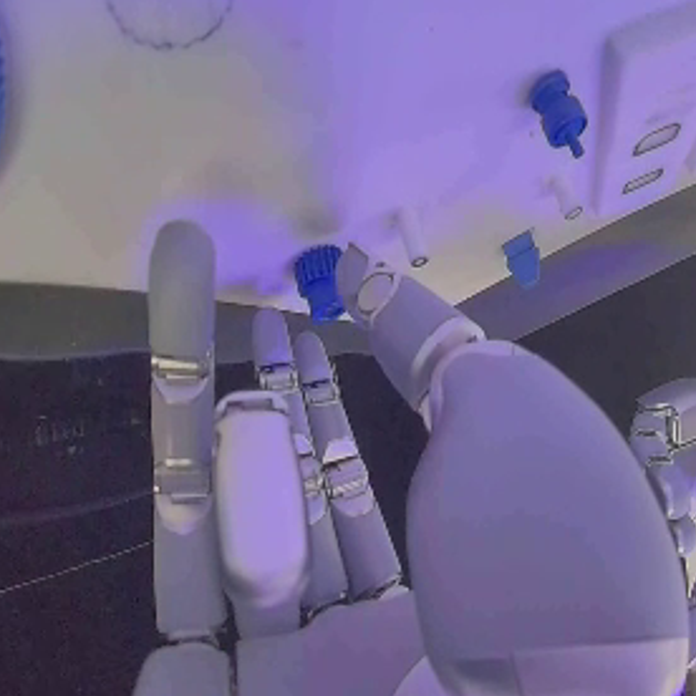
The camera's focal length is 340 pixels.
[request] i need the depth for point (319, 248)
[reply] ~13.8 centimetres
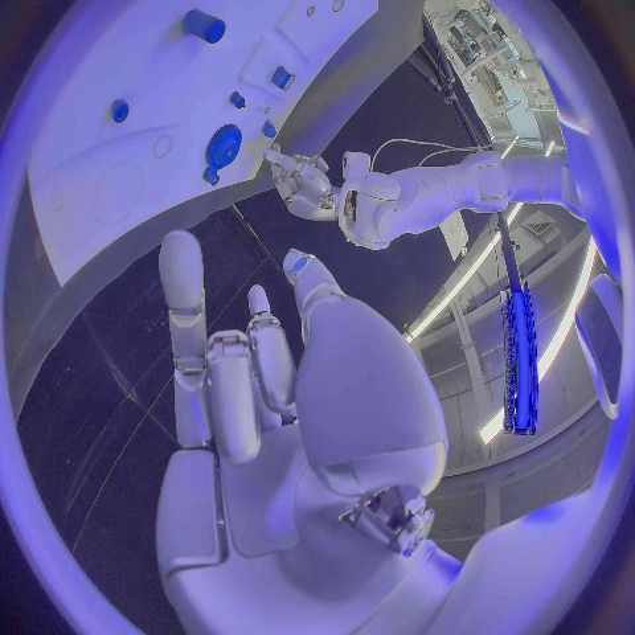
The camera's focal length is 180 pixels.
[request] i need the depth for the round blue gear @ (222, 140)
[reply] ~17.8 centimetres
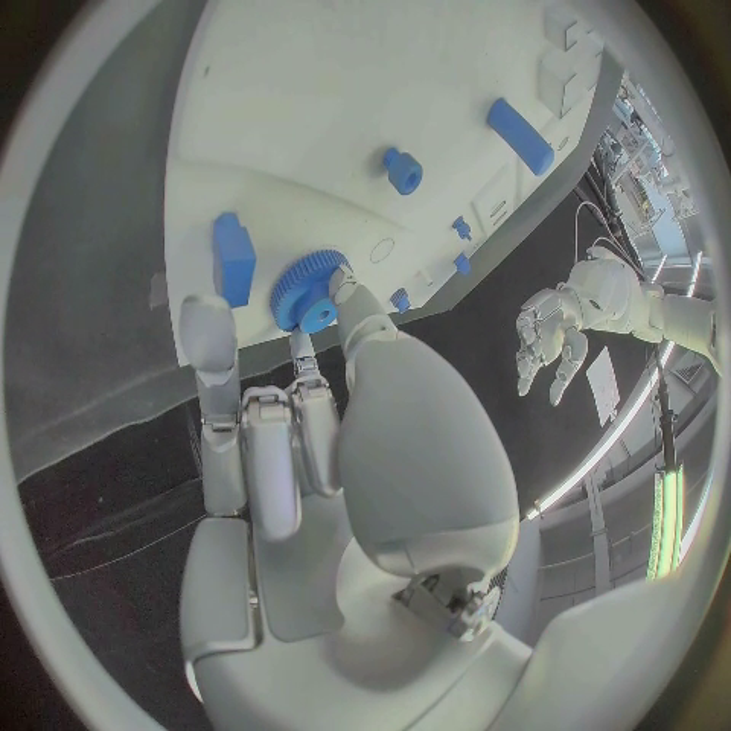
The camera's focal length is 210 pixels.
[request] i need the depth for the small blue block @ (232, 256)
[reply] ~5.9 centimetres
